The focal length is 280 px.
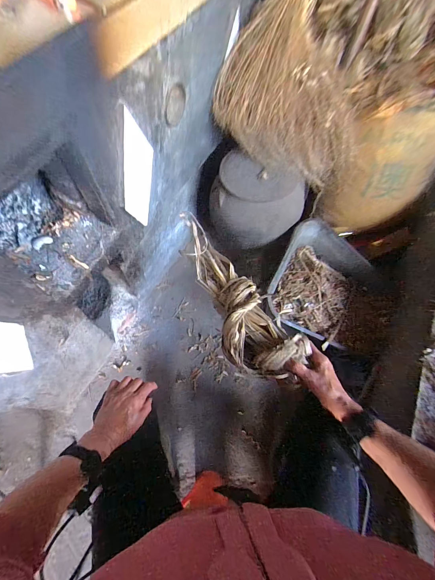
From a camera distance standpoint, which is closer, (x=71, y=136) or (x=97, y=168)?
(x=71, y=136)

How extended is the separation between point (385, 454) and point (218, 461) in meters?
0.577

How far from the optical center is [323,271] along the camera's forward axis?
1.002 meters

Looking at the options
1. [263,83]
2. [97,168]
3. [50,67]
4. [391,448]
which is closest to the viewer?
[50,67]

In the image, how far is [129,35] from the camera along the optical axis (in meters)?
0.433

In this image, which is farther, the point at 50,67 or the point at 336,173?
the point at 336,173

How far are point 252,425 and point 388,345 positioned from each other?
0.474 metres

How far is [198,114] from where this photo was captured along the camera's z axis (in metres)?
0.794

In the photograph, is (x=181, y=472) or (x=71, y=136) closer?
(x=71, y=136)

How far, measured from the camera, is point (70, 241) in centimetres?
65.4

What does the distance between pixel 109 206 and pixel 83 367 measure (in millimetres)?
521

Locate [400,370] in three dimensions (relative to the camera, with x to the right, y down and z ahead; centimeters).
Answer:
(50.8, 22.6, 78.2)

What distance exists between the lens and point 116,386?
553 millimetres

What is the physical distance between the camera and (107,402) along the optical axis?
1.740 feet

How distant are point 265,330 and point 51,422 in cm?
76.4

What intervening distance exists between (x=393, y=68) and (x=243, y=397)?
109.3cm

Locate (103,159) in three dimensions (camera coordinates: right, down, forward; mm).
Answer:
(-211, -241, 534)

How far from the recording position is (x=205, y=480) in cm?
82.2

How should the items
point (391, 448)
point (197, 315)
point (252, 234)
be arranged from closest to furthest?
1. point (391, 448)
2. point (252, 234)
3. point (197, 315)

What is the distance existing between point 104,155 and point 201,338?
2.214 feet

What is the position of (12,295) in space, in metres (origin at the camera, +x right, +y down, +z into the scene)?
(-0.354, 0.010, 0.486)

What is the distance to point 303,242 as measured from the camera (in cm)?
106.7

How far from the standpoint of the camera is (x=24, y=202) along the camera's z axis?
725 mm
